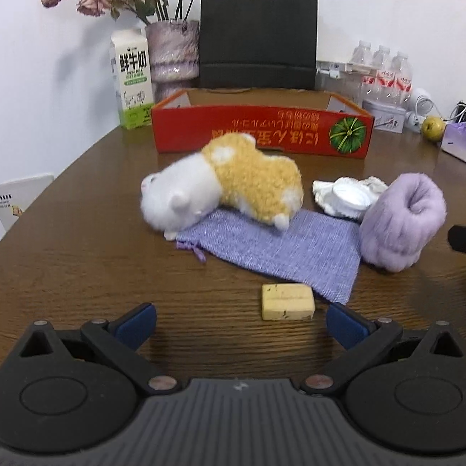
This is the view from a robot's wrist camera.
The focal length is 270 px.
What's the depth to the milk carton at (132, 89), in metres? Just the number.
0.467

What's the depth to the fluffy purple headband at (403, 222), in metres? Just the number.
0.155

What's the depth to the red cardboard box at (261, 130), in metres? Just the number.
0.354

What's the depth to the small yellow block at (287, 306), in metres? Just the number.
0.154

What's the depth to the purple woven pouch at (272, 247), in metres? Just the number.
0.203

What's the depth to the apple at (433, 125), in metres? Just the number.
0.495

